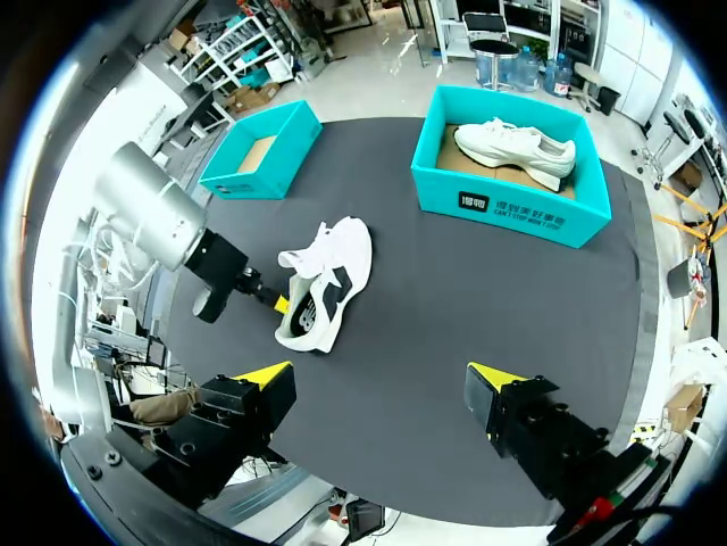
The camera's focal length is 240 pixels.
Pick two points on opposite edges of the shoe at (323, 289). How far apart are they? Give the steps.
True size: about 25.4 cm
Endpoints: (321, 349), (326, 226)
Apparent size = sqrt((326 - 321)^2 + (349 - 226)^2) = 123 px
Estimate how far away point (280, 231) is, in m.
0.594
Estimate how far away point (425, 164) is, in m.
0.420
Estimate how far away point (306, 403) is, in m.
0.459
